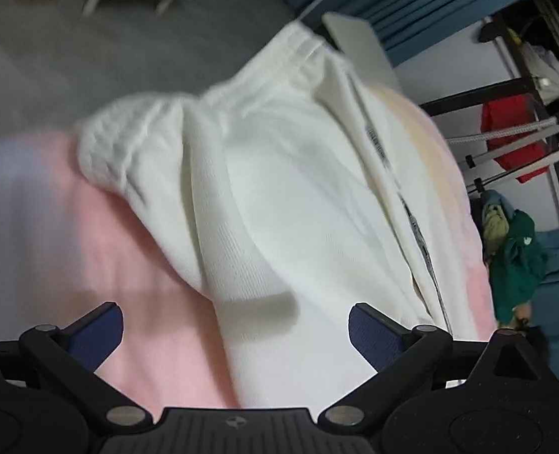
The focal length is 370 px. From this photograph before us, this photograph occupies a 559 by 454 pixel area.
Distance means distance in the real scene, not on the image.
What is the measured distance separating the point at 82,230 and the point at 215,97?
0.612 ft

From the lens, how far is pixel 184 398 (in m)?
0.19

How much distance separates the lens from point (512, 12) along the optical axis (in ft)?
5.58

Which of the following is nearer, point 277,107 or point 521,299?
point 277,107

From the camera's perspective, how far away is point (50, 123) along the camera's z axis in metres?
0.82

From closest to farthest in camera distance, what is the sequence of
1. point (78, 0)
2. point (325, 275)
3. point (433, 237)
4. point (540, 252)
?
point (325, 275)
point (433, 237)
point (78, 0)
point (540, 252)

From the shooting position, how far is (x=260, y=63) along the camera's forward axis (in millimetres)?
376

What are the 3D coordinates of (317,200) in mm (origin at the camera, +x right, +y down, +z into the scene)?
(26, -18, 255)

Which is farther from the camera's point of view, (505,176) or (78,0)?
(505,176)

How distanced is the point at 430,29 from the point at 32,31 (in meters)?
1.73

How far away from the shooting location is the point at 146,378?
0.19 metres

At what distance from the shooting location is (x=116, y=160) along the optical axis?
193mm

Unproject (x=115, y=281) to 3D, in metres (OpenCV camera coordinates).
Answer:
(-0.095, 0.032, 0.202)

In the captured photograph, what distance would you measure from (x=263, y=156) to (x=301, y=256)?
0.07m

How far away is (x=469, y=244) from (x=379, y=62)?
37.76 inches

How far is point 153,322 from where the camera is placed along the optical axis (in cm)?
20.2

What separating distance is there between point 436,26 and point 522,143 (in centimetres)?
76.0

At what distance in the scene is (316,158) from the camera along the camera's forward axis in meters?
0.31

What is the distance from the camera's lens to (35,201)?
7.97 inches

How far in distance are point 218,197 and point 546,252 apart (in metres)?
1.99

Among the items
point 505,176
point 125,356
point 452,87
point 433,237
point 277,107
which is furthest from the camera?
point 452,87

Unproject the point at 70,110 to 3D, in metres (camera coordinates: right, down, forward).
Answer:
(-0.562, -0.318, 0.868)

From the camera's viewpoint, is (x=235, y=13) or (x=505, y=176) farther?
(x=235, y=13)
